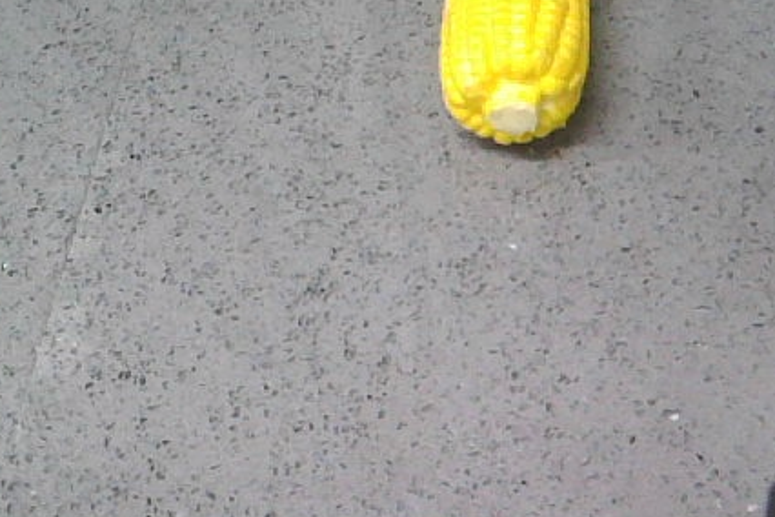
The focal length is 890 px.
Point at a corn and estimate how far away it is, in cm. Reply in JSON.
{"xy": [515, 28], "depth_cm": 28.9}
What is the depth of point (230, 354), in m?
0.283
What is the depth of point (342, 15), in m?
0.353
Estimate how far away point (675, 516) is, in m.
0.258
